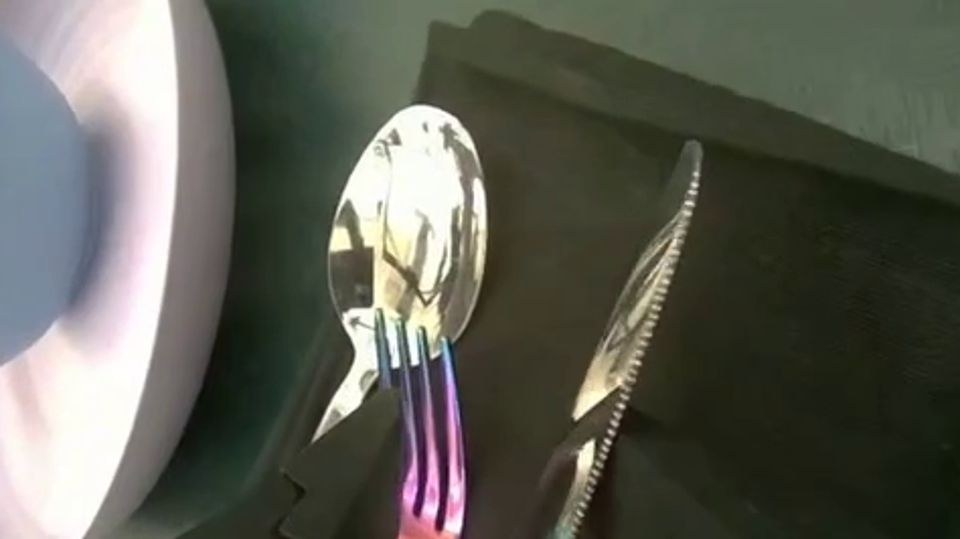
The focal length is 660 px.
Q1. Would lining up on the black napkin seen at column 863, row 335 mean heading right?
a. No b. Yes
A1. b. Yes

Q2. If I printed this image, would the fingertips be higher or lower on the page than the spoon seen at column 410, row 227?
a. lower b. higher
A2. a. lower

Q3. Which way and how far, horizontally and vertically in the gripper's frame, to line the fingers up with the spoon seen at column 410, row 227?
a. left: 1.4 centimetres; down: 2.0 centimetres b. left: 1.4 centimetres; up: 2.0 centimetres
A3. b. left: 1.4 centimetres; up: 2.0 centimetres

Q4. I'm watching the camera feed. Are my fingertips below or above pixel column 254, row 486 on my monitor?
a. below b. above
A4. b. above

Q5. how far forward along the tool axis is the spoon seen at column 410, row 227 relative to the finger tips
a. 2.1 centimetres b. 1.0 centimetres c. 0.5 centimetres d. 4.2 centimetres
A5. d. 4.2 centimetres

